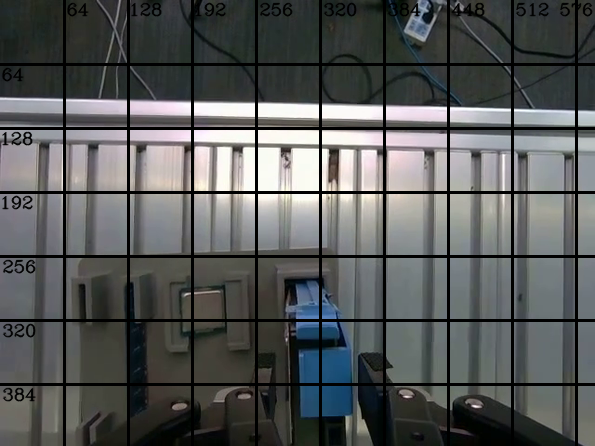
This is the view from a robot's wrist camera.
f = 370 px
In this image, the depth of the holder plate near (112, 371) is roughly 29.1 centimeters.
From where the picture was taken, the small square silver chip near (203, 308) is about 28.3 centimeters away.
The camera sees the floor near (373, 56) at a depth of 115.0 centimeters.
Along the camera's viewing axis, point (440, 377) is 30.4 centimeters out.
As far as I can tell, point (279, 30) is 114.5 centimeters from the camera.
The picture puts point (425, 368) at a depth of 30.5 centimeters.
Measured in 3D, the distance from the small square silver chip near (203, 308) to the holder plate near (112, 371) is 9.2 centimeters.
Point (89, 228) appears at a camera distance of 30.4 centimeters.
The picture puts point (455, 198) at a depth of 30.8 centimeters.
